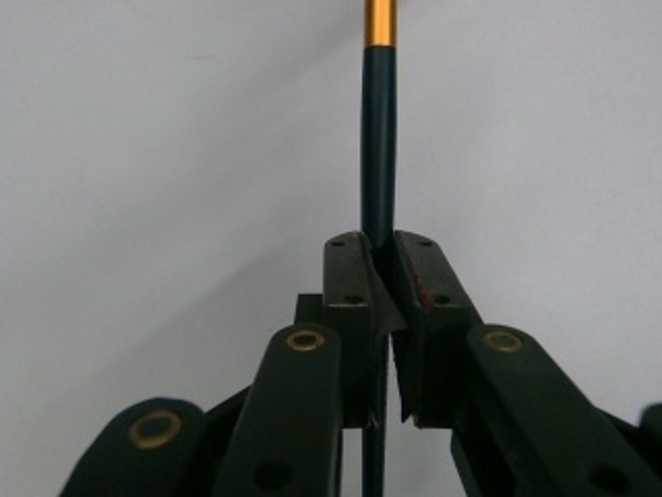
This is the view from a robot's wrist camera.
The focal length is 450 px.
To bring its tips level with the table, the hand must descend 0.032 m.
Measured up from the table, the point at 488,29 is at 0.000 m.
